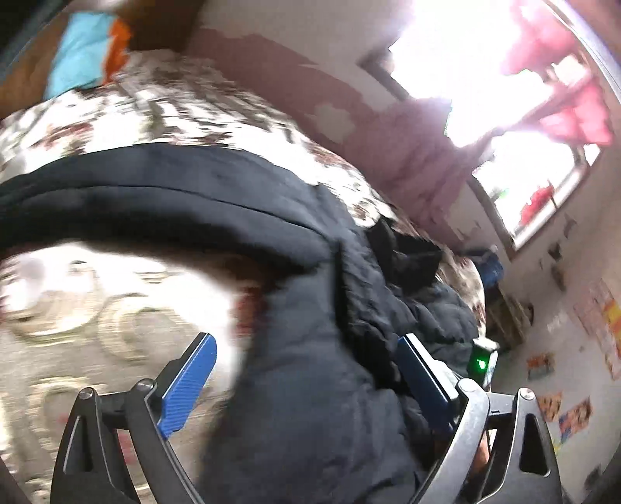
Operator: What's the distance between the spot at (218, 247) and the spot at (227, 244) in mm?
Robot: 7 mm
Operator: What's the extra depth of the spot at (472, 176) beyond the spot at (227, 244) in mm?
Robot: 884 mm
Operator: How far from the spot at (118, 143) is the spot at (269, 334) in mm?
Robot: 386 mm
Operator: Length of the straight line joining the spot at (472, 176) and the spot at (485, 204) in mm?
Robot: 216 mm
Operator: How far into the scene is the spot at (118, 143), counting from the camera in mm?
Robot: 254 mm
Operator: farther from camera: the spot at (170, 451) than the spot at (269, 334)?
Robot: nope
